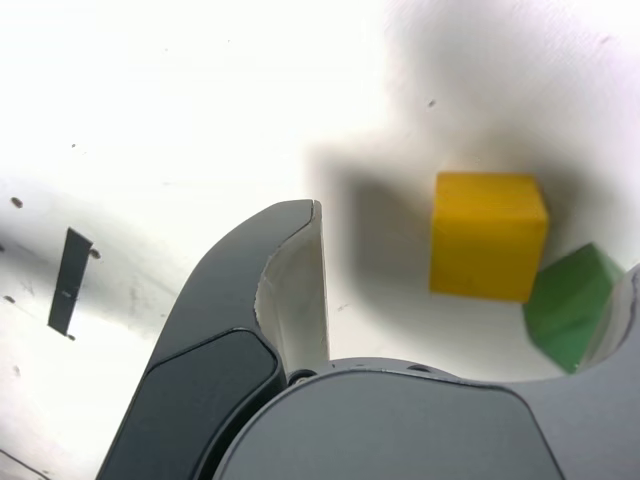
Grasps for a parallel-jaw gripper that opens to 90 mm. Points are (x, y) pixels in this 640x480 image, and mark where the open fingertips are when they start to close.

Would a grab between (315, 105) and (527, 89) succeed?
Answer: No

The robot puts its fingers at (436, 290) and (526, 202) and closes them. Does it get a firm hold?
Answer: No

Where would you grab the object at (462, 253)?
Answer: [[409, 218], [556, 225]]

